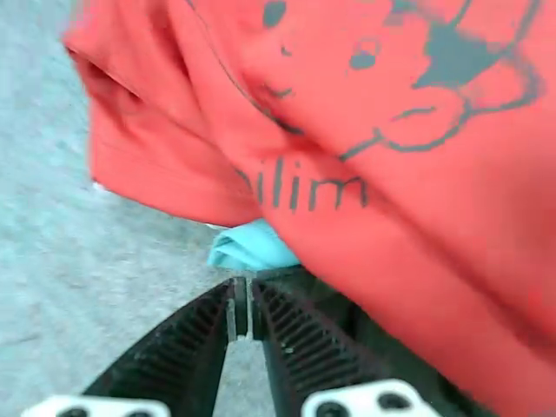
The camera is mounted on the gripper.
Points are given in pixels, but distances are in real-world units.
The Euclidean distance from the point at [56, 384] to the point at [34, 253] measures 70 mm.
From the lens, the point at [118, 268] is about 201 mm away.
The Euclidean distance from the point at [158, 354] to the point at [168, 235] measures 114 mm.
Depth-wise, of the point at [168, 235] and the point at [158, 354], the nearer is the point at [158, 354].
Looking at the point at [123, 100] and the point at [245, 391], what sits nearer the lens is the point at [123, 100].
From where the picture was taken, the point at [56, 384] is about 208 mm away.
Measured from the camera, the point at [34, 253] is 206 mm away.
